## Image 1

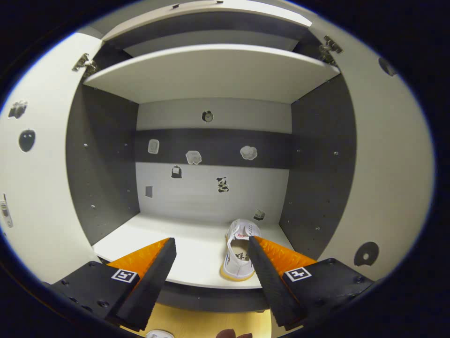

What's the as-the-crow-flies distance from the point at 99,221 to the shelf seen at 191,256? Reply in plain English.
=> Straight line: 252 mm.
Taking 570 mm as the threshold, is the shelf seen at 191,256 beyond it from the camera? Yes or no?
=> No
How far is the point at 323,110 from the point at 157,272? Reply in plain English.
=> 369 mm or so.
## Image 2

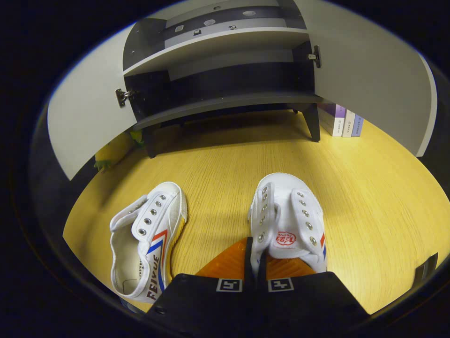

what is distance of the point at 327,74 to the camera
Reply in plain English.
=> Looks like 162 mm.
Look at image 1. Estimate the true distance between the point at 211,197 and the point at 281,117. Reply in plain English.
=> I get 367 mm.
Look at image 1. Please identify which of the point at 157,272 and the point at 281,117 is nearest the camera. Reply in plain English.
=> the point at 157,272
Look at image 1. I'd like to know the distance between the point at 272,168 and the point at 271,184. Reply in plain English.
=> About 60 mm, straight-line.
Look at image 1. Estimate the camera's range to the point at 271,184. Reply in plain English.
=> Maybe 454 mm.
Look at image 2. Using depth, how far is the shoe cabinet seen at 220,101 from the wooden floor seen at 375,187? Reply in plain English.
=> Somewhere around 379 mm.
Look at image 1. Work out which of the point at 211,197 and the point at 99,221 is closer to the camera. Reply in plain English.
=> The point at 99,221 is in front.
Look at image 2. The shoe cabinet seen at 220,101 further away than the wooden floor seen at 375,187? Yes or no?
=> Yes
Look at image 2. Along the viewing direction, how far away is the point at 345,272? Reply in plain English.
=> It's 88 mm away.
